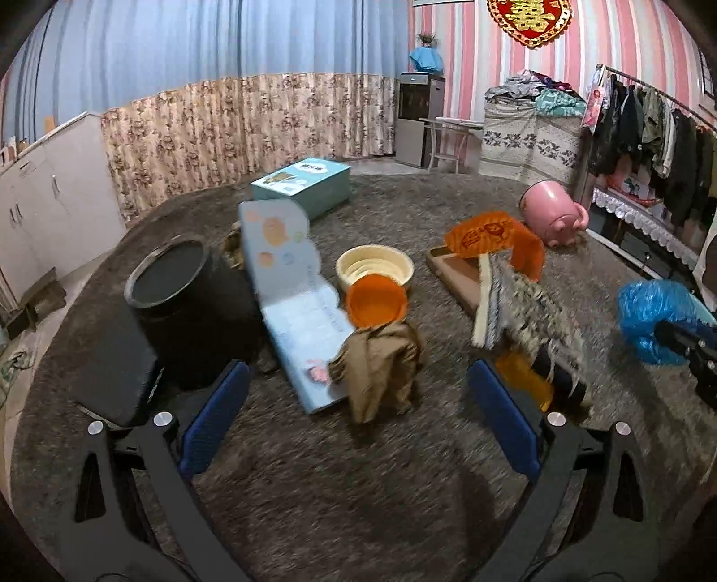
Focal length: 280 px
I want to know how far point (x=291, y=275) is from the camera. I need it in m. 0.195
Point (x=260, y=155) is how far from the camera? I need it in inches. 85.1
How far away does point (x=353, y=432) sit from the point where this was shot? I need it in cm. 13.2
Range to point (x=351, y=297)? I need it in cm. 19.2
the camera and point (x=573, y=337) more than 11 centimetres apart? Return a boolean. True
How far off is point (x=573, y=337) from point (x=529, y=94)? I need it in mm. 2130
